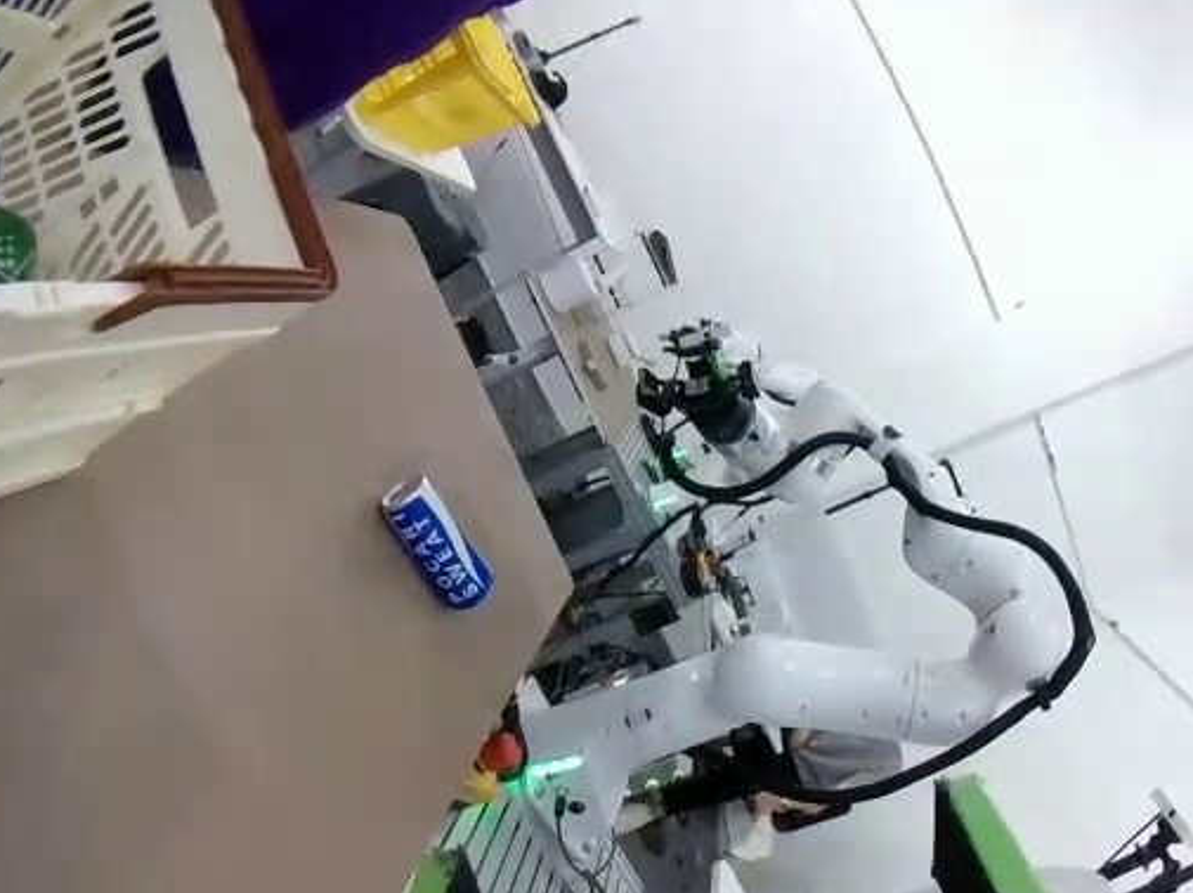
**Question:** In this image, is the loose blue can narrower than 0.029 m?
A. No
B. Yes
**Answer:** A

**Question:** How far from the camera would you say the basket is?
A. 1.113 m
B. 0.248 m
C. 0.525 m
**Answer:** B

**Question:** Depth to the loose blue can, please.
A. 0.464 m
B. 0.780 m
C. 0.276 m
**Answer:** B

